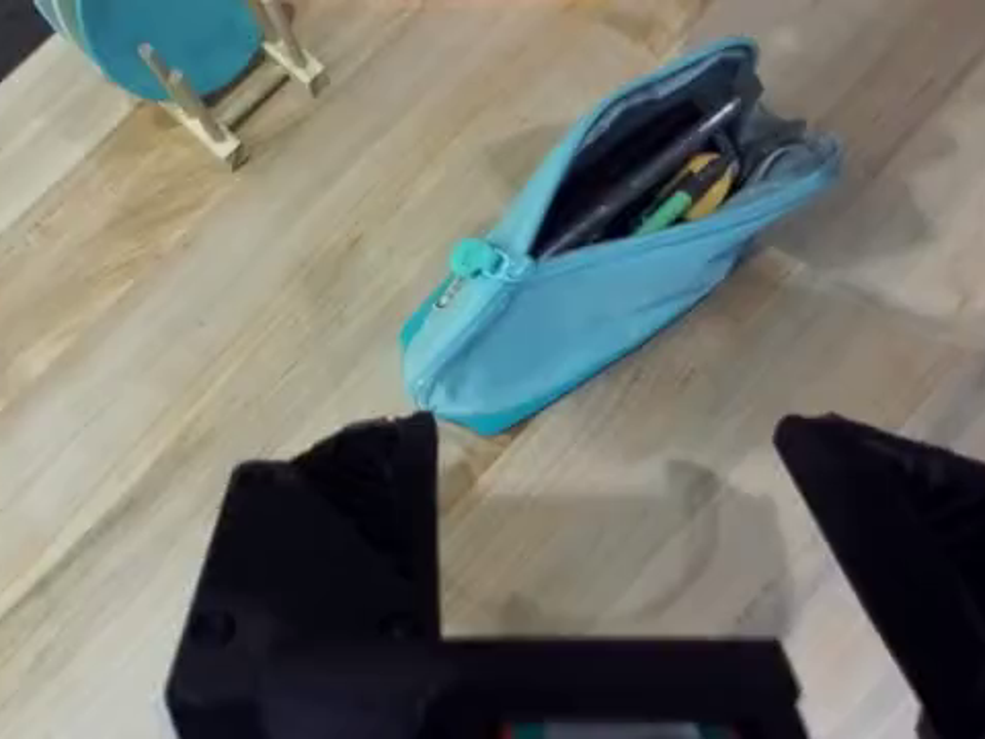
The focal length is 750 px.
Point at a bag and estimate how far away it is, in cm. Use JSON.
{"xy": [534, 317], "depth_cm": 33.5}
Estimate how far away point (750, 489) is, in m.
0.375
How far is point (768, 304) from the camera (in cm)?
39.6
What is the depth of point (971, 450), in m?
0.367
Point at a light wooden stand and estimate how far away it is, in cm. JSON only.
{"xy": [206, 122], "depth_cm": 42.1}
